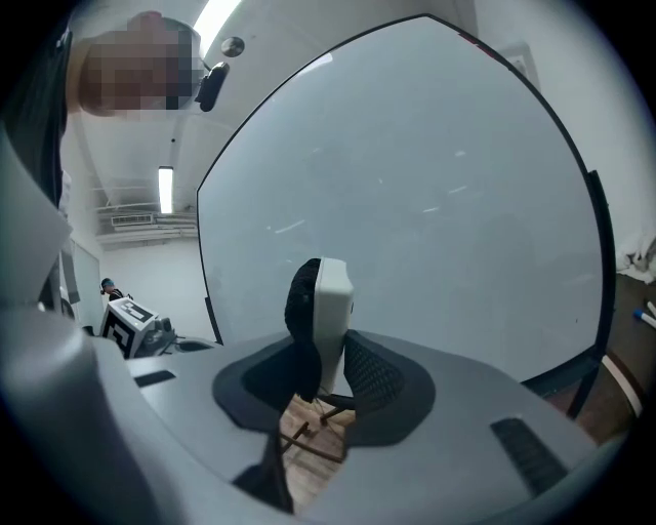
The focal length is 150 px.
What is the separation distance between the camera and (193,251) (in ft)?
9.61

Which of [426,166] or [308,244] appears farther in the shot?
[308,244]

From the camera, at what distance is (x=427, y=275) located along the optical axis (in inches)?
8.20

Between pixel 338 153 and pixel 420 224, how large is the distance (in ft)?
0.66

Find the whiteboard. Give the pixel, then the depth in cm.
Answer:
[431, 185], 19.4 cm

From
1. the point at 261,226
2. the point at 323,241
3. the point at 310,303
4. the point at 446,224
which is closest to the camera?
the point at 310,303

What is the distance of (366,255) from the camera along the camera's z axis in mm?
255

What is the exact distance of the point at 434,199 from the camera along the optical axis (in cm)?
19.5

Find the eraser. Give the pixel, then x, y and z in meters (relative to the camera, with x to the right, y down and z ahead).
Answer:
(326, 307), at (-0.001, 0.027, 0.083)

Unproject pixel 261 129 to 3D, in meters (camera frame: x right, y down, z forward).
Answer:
(-0.208, -0.401, 0.379)

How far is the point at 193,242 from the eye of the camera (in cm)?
296.1

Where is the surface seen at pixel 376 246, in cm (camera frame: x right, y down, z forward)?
(7.8, -1.9, 24.5)

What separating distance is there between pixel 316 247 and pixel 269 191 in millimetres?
206

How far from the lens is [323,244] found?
0.29 meters

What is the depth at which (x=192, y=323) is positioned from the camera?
255.1 centimetres

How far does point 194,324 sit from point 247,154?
12.624 feet

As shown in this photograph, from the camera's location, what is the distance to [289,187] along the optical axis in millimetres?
329

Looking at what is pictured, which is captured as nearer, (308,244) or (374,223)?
(374,223)

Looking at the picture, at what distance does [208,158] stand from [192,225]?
1686 millimetres
